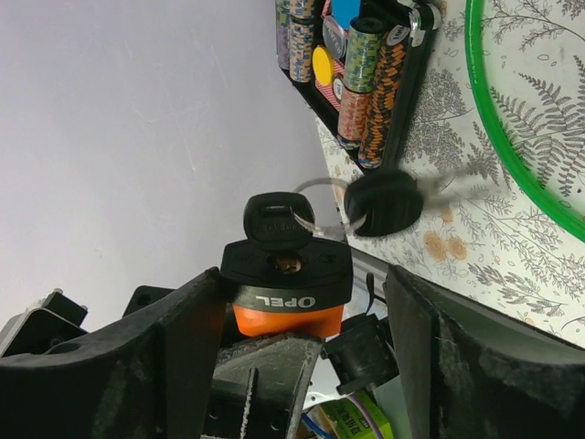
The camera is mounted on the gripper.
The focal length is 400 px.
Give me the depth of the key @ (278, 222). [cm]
12.2
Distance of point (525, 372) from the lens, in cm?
5.2
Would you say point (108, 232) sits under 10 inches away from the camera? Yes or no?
No
